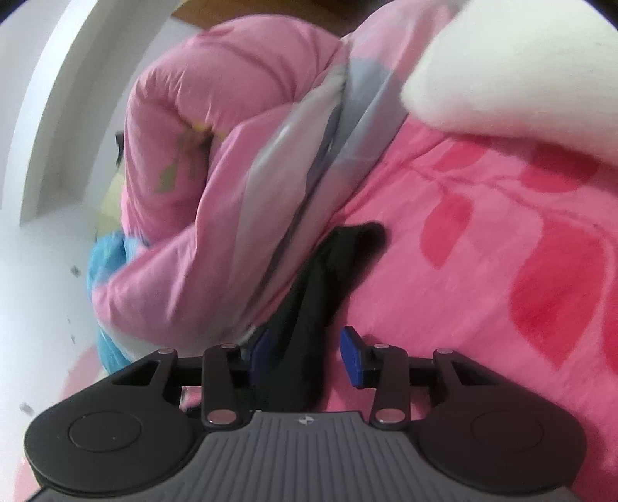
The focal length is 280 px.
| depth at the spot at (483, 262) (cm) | 10.8 |
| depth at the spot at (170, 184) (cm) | 36.7 |
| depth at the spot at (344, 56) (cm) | 30.3 |
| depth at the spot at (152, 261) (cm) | 28.3 |
